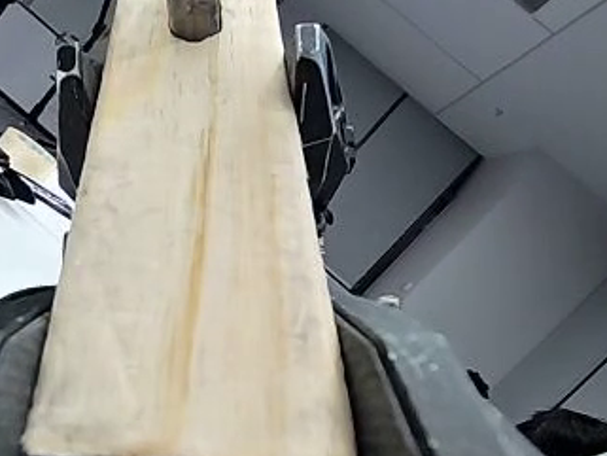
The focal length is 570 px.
1. If you stretched a string from the point at (199, 375) straight to the point at (377, 417), how long would it be in centimeters?
2.3 cm
2. Give me the range from the camera to the point at (377, 417). Give it in centimeters.
6.7 cm
3. Range to the point at (277, 424) in centimeters?
7.0 cm
4. distance the point at (174, 271) and the point at (159, 375)
Give it in centimeters.
1.7 cm
